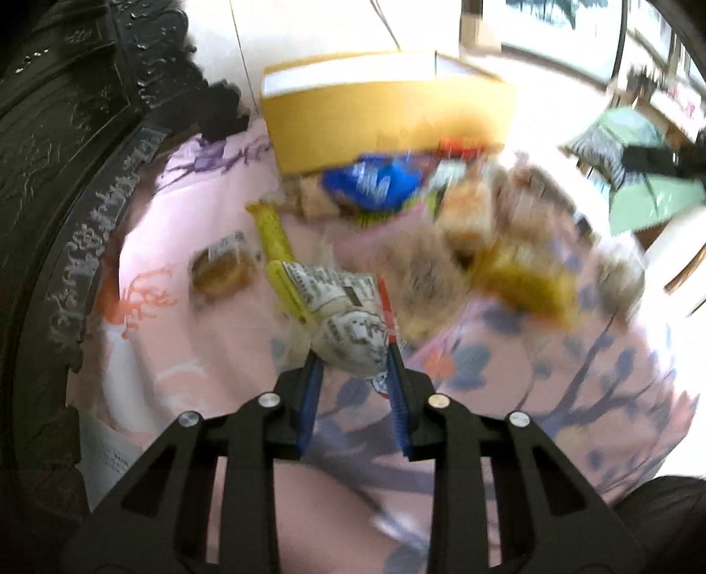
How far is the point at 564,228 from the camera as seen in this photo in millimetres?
255

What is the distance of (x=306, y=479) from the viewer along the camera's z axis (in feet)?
0.481

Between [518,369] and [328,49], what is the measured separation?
606 millimetres

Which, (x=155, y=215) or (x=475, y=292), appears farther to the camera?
(x=155, y=215)

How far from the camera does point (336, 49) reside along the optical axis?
1.302 feet

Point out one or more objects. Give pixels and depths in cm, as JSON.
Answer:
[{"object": "crinkly glossy printed wrapper", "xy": [349, 327], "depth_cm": 10.0}]

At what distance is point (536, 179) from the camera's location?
238 mm

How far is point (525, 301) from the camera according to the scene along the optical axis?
19.9 centimetres

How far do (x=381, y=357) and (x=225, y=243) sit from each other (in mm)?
198

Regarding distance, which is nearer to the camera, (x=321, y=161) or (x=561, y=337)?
(x=561, y=337)

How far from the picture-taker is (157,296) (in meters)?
0.234

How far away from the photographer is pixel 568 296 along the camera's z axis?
0.176 meters

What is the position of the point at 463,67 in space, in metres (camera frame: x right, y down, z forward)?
(0.183, -0.351, 0.313)

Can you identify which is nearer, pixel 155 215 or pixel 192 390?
pixel 192 390

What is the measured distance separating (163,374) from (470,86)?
0.437m

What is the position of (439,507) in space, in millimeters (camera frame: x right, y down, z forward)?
(19, 48, 41)

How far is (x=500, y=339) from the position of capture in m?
0.193

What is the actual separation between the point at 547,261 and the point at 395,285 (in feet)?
0.433
